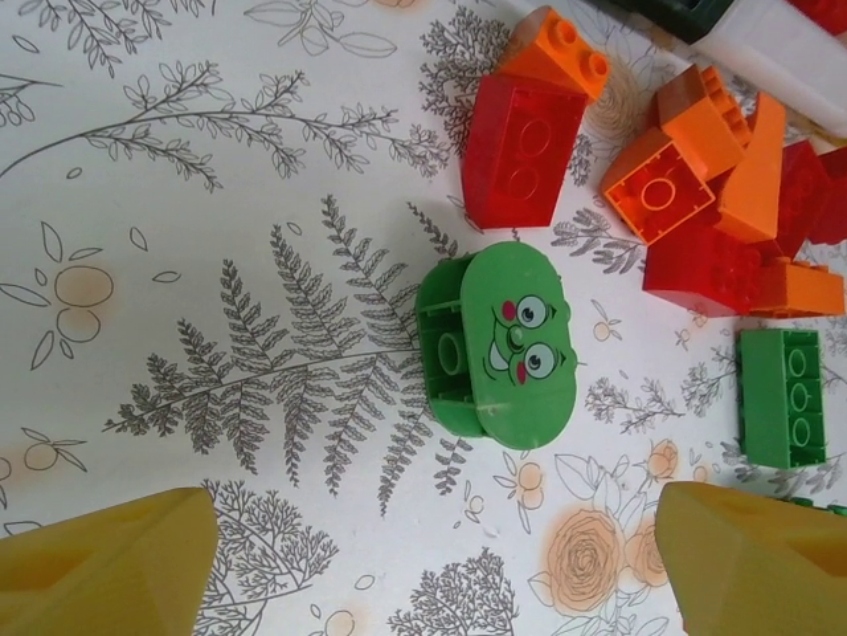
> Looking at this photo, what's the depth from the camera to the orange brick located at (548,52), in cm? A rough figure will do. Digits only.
17
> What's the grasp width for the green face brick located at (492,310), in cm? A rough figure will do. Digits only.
5
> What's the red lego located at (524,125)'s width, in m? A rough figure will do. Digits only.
0.04
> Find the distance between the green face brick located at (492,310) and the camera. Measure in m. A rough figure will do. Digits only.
0.15
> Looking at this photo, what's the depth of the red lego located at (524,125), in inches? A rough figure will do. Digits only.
7
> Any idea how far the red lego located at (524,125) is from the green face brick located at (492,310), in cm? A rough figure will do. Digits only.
6
